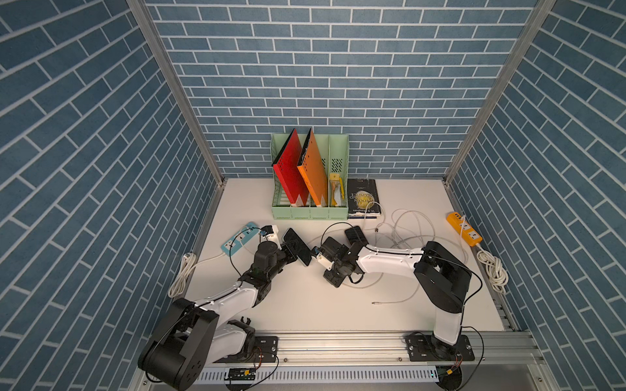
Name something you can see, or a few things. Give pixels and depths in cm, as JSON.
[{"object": "yellow small booklet", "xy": [337, 187], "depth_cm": 115.0}, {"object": "green plastic file organizer", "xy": [333, 150], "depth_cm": 109.0}, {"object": "red folder", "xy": [285, 164], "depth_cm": 88.5}, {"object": "orange folder", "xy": [310, 165], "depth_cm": 89.2}]
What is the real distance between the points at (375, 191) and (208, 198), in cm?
81.5
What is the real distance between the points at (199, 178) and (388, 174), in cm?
92.0
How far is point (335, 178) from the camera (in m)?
1.207
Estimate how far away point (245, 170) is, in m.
1.233
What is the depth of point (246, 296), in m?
0.596
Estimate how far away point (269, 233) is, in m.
0.787
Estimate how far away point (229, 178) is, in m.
1.256
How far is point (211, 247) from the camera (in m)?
0.987
